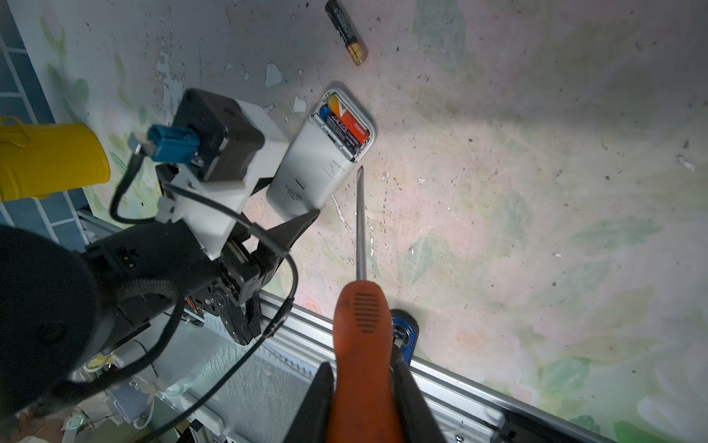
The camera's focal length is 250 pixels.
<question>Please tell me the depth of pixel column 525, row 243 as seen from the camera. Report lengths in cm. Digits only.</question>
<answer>19.3</answer>
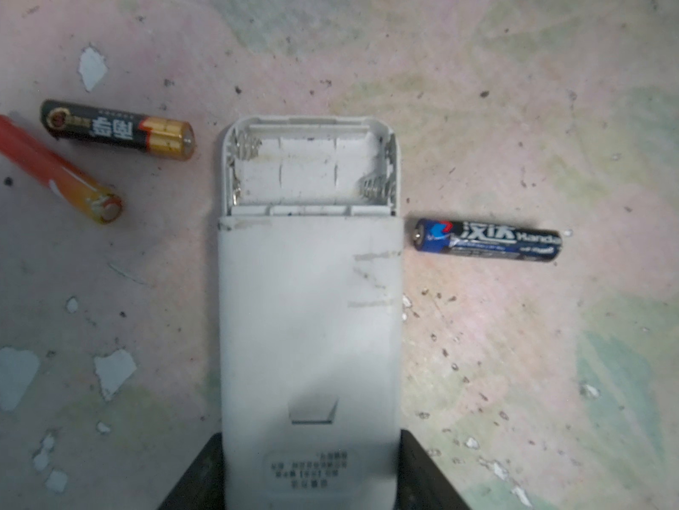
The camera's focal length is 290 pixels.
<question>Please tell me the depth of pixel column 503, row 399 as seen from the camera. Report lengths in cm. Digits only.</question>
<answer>10.1</answer>
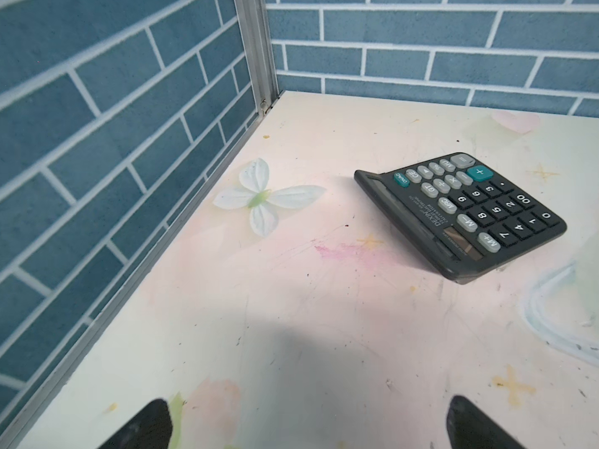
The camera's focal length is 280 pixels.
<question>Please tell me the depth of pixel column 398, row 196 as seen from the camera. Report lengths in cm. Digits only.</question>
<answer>24.3</answer>
